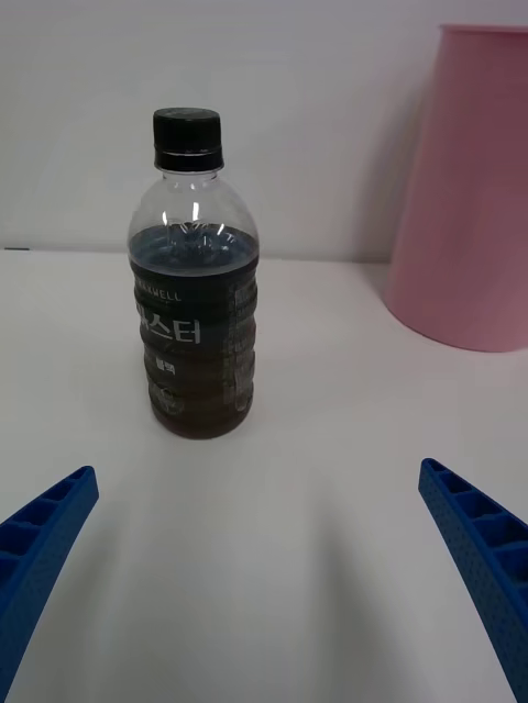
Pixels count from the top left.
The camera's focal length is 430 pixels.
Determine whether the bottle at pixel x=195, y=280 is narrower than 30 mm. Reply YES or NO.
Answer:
NO
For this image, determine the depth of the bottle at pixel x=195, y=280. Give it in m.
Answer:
About 0.20 m
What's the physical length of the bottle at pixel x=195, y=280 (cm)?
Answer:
About 18 cm
